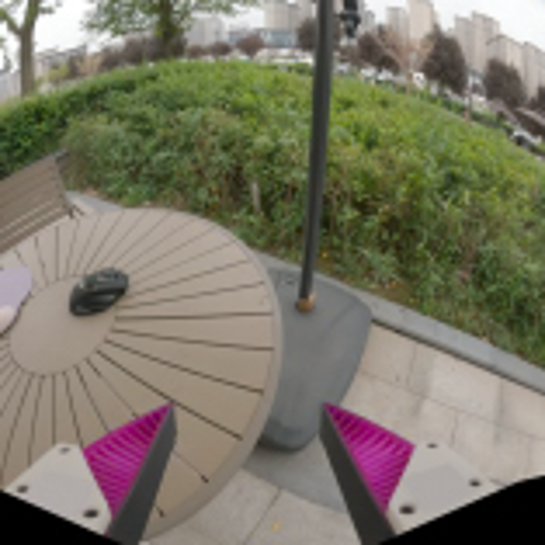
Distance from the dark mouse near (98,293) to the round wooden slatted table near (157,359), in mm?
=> 176
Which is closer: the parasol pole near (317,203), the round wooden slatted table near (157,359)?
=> round wooden slatted table
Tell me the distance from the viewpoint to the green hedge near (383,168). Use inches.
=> 57.5
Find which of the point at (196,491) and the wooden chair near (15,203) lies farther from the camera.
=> wooden chair near (15,203)
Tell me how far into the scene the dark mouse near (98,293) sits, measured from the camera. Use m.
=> 0.478
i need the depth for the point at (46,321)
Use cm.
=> 45.2
